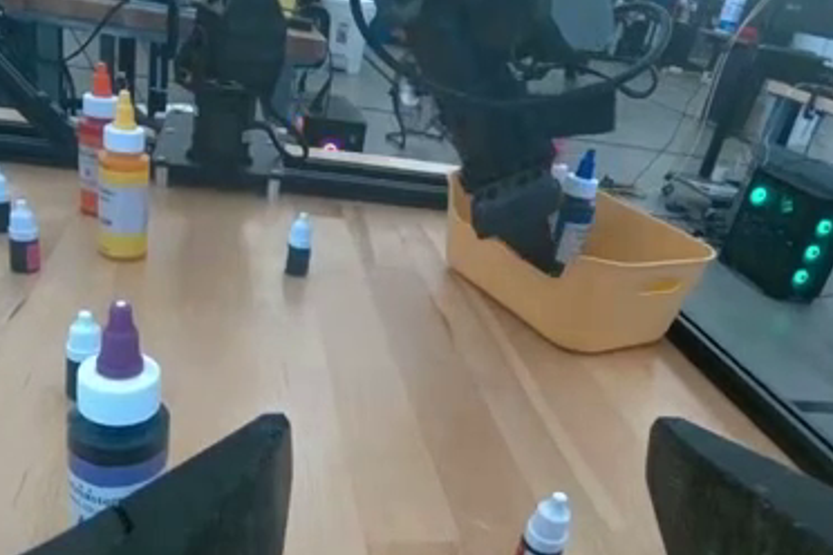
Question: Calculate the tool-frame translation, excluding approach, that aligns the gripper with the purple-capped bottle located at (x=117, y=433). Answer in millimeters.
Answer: left by 103 mm and down by 59 mm

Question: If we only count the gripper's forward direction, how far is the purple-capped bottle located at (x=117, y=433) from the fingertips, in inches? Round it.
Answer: approx. 5 in

